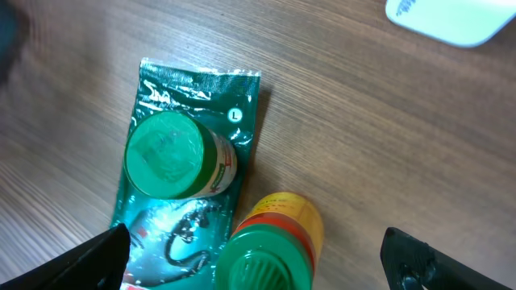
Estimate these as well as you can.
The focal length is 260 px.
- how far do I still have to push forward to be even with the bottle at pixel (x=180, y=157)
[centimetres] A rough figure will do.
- 9 centimetres
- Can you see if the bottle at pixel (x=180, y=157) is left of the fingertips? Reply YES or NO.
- YES
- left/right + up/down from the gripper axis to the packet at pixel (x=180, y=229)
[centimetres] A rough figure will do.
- 8 centimetres to the left; 11 centimetres down
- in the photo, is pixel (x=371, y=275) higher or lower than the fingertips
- lower
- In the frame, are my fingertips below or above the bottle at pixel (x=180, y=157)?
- below
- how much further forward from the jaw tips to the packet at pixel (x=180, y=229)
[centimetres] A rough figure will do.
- 13 centimetres
